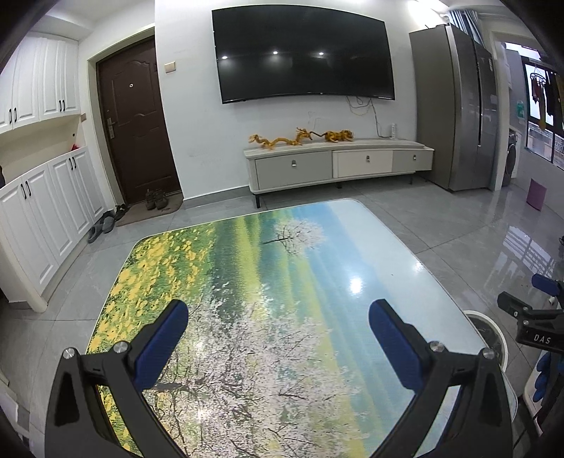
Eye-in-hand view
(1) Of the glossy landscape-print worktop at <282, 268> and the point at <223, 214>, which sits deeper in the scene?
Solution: The point at <223, 214>
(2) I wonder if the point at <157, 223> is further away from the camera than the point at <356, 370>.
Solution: Yes
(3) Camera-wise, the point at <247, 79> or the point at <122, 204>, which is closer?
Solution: The point at <247, 79>
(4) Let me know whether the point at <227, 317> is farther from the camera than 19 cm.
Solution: Yes
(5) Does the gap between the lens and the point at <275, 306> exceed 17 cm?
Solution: Yes
